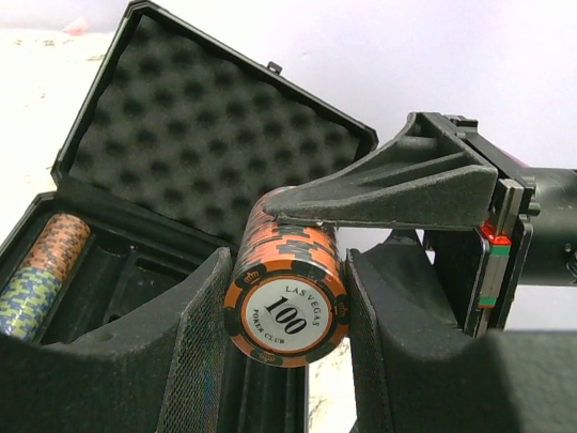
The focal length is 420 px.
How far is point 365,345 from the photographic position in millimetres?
100

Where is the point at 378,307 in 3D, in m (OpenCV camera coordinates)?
(0.020, 0.020, 0.093)

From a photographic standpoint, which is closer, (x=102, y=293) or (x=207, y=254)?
(x=102, y=293)

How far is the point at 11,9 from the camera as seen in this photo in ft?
1.98

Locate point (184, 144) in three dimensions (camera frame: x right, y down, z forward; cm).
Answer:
(-11.8, -8.1, 47.8)

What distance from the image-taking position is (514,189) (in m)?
0.15

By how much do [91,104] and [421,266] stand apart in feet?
1.24

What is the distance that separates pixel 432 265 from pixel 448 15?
43.0 cm

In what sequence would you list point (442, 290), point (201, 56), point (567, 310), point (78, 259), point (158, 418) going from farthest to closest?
point (567, 310)
point (201, 56)
point (78, 259)
point (442, 290)
point (158, 418)

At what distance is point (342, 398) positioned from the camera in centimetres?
52.1

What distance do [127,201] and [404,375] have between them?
17.38 inches

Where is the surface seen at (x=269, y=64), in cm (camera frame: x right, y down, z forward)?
(-2.1, -17.4, 47.8)

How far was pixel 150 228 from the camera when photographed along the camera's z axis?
1.513 feet

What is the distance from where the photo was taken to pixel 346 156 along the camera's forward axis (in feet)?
1.76

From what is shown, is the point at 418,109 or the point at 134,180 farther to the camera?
the point at 418,109

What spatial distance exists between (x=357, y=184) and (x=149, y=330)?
10.5 centimetres

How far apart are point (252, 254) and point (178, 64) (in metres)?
0.39

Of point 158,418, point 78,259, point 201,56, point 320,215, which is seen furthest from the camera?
point 201,56

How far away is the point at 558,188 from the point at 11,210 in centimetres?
49.5

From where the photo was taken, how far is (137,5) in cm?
43.4

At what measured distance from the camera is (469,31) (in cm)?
50.2

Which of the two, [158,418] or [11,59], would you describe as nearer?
[158,418]

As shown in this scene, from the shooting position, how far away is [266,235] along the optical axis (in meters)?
0.14
